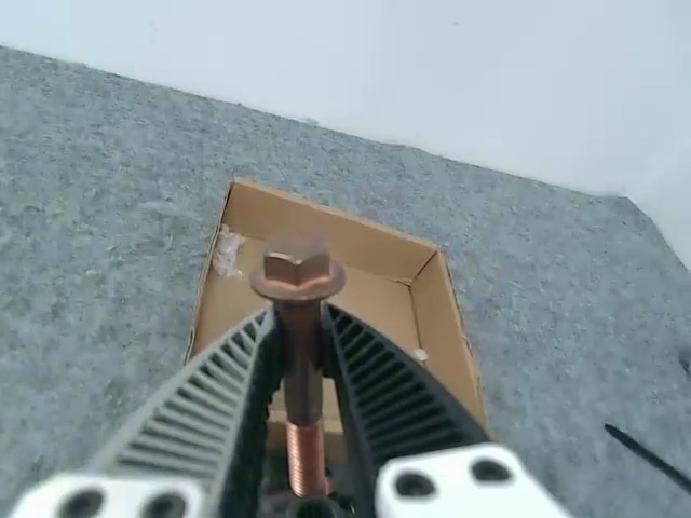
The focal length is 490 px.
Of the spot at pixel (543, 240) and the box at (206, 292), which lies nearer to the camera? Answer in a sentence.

Of the two, the spot at pixel (543, 240) and the box at (206, 292), the one nearest the camera is the box at (206, 292).

